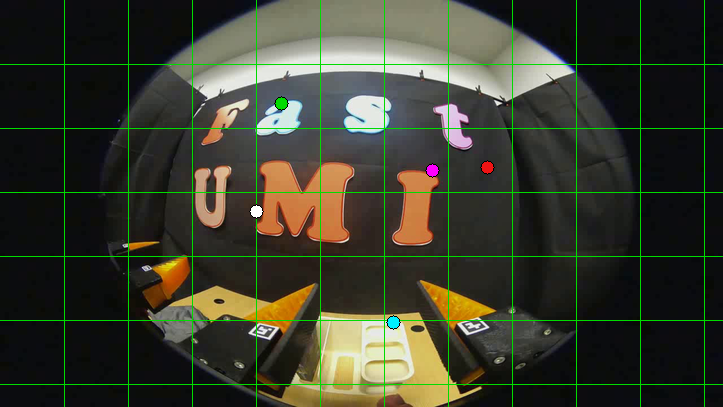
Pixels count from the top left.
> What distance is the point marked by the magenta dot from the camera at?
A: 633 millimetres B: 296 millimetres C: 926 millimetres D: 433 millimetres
A
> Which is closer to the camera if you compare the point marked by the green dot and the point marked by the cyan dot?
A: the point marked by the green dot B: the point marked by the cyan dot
B
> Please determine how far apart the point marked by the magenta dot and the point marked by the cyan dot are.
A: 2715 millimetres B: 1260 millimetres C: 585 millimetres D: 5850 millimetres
C
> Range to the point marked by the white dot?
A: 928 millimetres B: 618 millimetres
B
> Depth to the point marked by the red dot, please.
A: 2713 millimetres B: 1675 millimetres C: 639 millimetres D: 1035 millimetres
C
